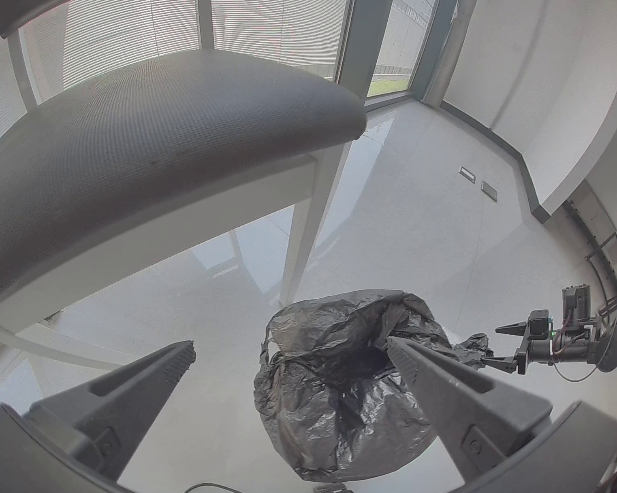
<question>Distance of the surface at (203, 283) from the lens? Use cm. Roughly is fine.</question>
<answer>48 cm</answer>
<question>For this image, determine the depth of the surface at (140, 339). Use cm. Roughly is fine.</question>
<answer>37 cm</answer>
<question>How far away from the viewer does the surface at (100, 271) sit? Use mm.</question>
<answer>104 mm</answer>
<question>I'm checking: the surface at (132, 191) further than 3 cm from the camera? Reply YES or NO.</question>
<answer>YES</answer>
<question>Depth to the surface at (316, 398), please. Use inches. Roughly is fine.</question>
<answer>8 in</answer>
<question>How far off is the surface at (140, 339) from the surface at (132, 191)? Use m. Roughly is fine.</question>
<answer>0.49 m</answer>
